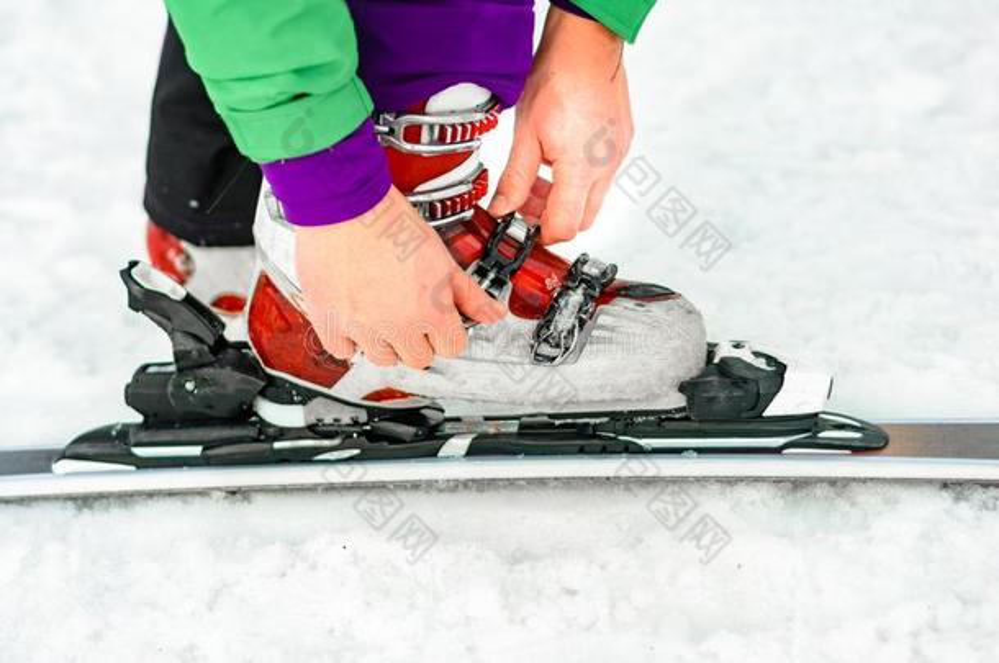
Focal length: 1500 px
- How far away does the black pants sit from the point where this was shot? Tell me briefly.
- I'd say 1216 millimeters.
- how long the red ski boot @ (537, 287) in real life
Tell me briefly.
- It's 334 millimeters long.
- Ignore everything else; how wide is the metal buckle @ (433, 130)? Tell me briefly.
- 25 millimeters wide.
